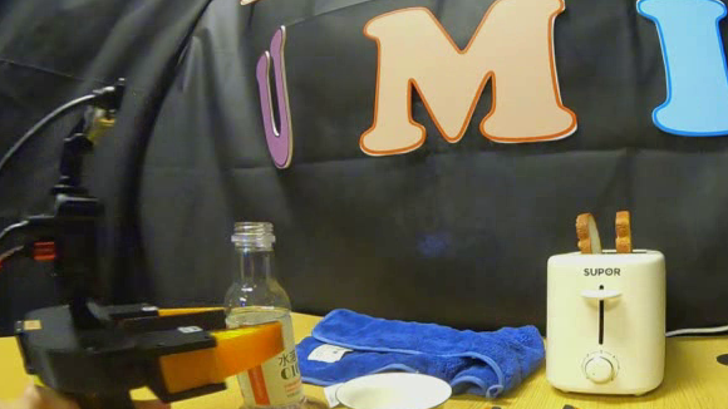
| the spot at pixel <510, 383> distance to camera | 366 millimeters |
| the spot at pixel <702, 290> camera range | 414 millimeters |
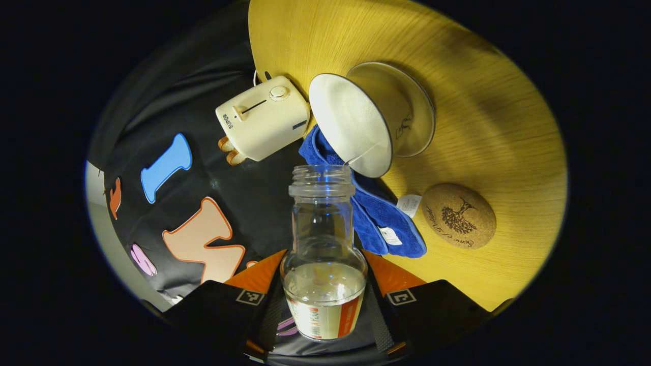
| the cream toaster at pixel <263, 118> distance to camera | 260 millimeters |
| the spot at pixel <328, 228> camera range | 90 millimeters |
